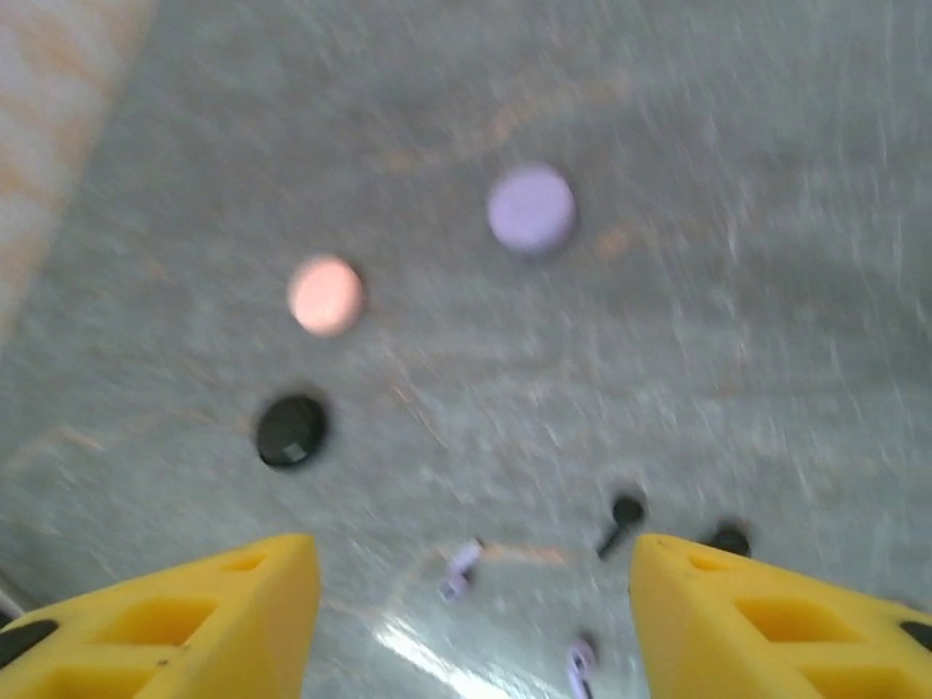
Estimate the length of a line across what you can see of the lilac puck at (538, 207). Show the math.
True span ≈ 4.9 cm
Endpoints: (491, 231), (571, 191)
Span in pixels = √((571 − 491)² + (231 − 191)²) = 89 px
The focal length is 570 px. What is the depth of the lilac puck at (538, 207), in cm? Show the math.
Depth = focal length × true span ÷ span in pixels = 570 × 4.9 ÷ 89 = 31.4 cm
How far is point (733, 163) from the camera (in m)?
0.30
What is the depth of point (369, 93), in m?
0.42
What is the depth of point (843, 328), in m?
0.26
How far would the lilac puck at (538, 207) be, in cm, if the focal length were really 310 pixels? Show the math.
Depth = focal length × true span ÷ span in pixels = 310 × 4.9 ÷ 89 = 17.1 cm
